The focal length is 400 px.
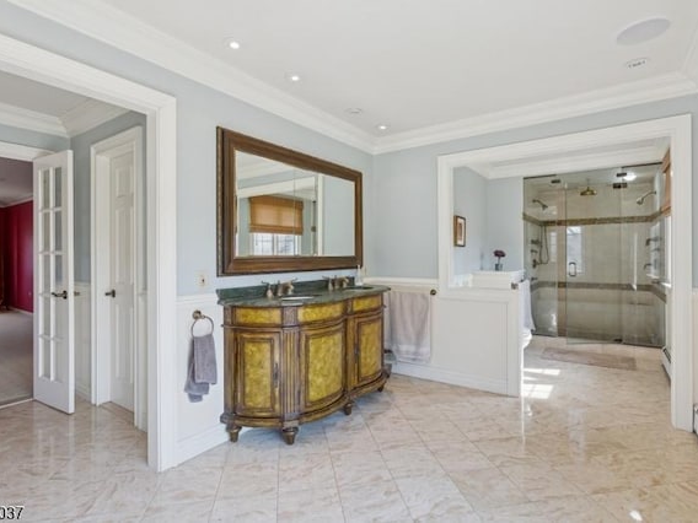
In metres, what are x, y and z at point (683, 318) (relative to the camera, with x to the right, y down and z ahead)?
(2.33, 0.40, 2.76)

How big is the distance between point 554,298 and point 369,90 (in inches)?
192

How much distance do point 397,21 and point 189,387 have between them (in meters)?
2.43

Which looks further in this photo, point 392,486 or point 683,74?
point 683,74

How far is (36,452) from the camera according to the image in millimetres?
2582

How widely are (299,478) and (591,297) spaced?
5649 millimetres

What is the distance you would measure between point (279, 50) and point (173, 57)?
2.05ft

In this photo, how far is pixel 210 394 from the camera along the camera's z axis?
2.64m

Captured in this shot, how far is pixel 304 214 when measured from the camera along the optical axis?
3.50 m

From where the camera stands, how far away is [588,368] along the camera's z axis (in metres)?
4.35

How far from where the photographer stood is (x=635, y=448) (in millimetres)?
2541

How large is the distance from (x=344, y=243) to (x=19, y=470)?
285cm

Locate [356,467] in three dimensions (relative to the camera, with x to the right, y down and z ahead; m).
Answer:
(0.05, 1.23, 2.38)

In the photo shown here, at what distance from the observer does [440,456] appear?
2.49 m

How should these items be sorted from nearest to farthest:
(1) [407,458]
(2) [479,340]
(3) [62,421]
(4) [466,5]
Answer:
(4) [466,5], (1) [407,458], (3) [62,421], (2) [479,340]

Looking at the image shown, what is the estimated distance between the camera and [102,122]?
3261mm

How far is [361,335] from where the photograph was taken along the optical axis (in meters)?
3.24

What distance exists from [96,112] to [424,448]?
3548mm

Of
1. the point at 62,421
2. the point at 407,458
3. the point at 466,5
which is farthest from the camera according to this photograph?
the point at 62,421

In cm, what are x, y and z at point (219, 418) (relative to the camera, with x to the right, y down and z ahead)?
(-87, 105, 268)

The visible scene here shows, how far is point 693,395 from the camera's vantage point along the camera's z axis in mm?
2746

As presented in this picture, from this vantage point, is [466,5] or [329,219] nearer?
[466,5]

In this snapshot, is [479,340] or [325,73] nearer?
[325,73]
